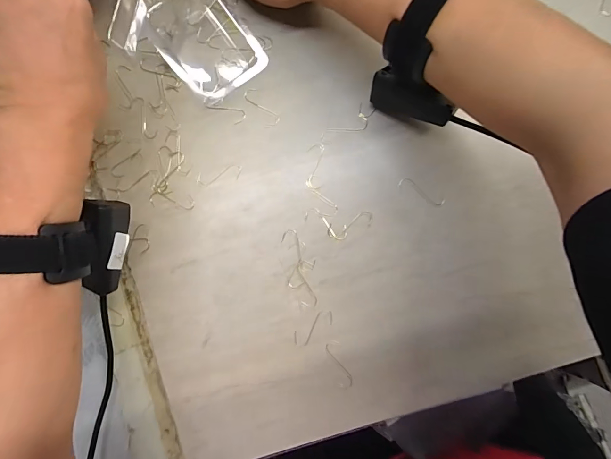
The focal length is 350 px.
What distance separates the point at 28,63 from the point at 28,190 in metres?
0.076

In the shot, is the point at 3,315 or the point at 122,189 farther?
the point at 122,189

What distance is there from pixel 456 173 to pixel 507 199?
0.157 feet

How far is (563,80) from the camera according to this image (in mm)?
174

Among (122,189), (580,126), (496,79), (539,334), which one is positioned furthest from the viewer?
(122,189)

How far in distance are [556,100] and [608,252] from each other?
0.095m

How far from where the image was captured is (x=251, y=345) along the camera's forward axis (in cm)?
31.2

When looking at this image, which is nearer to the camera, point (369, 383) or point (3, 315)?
point (3, 315)

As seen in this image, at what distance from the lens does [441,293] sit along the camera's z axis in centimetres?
30.4

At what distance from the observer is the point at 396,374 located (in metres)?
0.303

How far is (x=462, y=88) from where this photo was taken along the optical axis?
0.695 ft

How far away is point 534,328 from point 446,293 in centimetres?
7.7

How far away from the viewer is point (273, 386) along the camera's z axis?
0.310 metres

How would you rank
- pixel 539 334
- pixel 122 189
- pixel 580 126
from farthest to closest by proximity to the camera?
pixel 122 189 > pixel 539 334 > pixel 580 126

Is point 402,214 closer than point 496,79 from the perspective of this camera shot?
No

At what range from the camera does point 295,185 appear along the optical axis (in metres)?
0.314

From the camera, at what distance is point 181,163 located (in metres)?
0.322

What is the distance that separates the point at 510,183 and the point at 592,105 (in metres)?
0.147

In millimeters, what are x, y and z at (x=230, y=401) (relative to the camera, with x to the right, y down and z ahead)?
(-68, 155, 313)

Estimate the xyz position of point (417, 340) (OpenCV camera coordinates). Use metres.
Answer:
(0.099, 0.098, 0.305)

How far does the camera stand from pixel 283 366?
310mm

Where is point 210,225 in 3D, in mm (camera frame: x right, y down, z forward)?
(-88, -4, 319)
